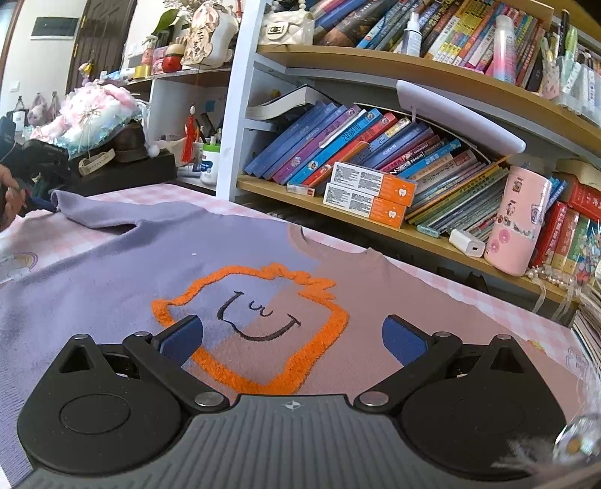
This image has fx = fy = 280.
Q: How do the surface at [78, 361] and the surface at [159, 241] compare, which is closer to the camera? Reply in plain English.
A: The nearer one is the surface at [78, 361].
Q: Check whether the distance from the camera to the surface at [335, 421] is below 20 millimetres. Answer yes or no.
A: no
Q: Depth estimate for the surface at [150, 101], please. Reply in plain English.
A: 696 millimetres, roughly.
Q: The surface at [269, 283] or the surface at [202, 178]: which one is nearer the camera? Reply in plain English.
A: It's the surface at [269, 283].
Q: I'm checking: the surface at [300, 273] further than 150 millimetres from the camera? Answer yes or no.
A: yes
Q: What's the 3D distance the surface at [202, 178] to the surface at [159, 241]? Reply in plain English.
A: Around 377 millimetres, point to point.
